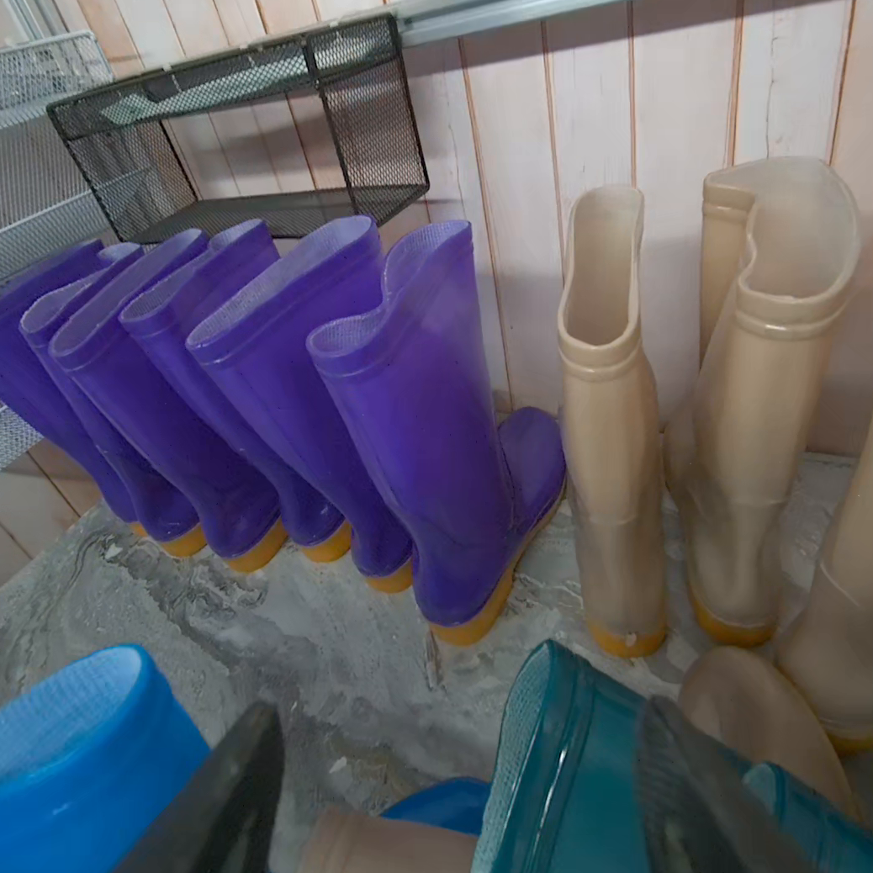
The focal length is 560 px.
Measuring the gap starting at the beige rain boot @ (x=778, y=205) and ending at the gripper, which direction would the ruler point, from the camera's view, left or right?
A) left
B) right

A)

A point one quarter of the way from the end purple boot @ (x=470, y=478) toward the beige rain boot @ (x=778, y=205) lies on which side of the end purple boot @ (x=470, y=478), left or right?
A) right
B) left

A)

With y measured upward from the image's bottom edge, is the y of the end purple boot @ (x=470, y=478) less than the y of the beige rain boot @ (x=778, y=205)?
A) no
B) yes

B)

